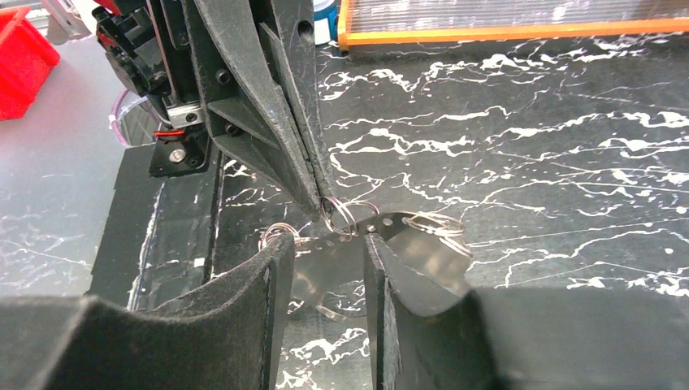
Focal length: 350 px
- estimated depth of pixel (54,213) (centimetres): 40.3
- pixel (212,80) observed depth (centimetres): 16.4
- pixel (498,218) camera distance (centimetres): 33.8
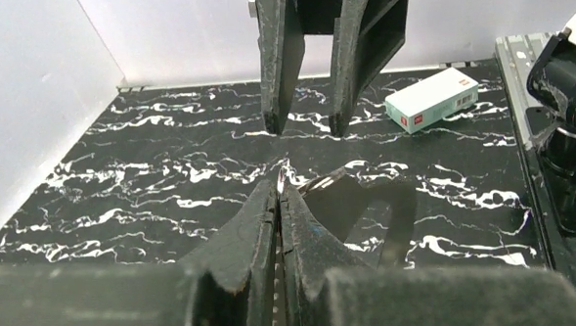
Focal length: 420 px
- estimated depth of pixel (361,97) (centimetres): 65.7
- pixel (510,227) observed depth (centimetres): 43.3
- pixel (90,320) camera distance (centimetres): 3.2
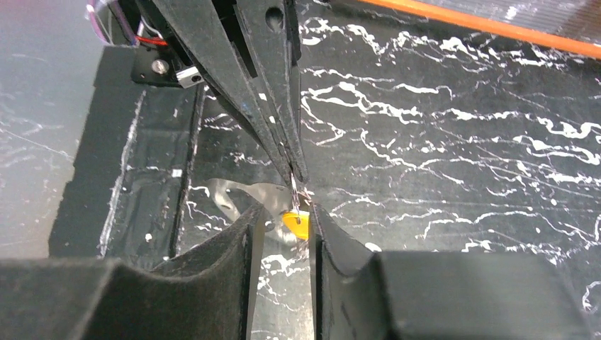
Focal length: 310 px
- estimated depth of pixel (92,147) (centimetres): 34.4
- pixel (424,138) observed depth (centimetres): 39.6
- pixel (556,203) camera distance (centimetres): 38.2
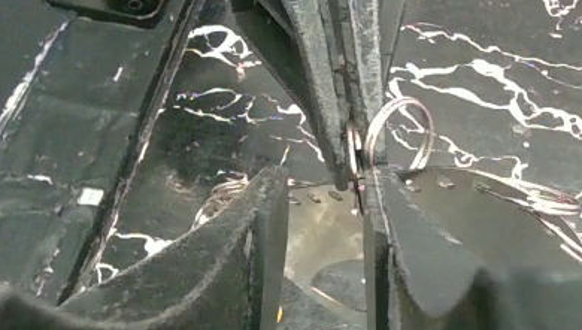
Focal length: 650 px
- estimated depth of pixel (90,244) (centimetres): 32.3
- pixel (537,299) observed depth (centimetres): 3.5
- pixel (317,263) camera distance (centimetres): 31.7
